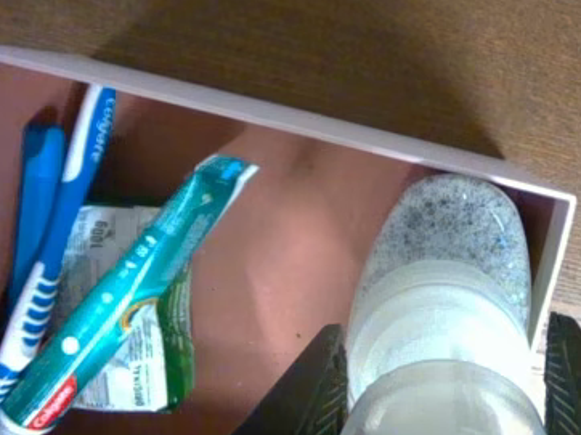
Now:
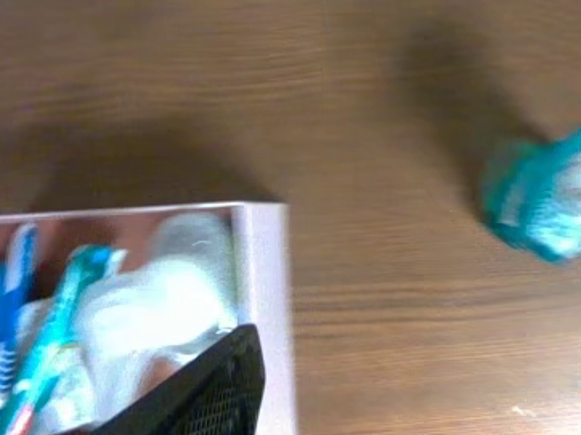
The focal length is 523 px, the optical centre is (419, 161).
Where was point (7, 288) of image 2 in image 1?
[64, 174]
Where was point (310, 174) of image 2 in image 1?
[560, 129]
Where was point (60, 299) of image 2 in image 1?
[155, 230]
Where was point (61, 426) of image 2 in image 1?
[109, 403]
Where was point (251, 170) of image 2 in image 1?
[471, 94]
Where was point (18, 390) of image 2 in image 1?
[60, 351]
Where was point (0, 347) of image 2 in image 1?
[38, 272]
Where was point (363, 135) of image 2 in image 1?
out of view
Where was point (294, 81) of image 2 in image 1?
out of view
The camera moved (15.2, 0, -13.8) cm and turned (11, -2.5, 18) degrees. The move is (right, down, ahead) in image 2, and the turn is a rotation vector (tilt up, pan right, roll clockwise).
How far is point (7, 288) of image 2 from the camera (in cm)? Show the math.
In image 1: (64, 174)
Lens distortion: too large to triangulate
Depth by eye: about 33.0 cm
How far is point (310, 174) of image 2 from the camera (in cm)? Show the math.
In image 1: (560, 129)
Lens distortion: small
With the camera's turn undone = (560, 129) rotated by (-11, 2.5, -18) degrees = (583, 182)
Shift in x = 583 - 310 = 273 px
Pixels from centre = 583 - 419 = 164 px
Depth = (focal length * move right - pixels from centre * move ahead) / shift = (523 * 15.2 - 164 * (-13.8)) / 273 = (7949.6 - (-2263.2)) / 273 = 10212.8 / 273 = 37.4 cm
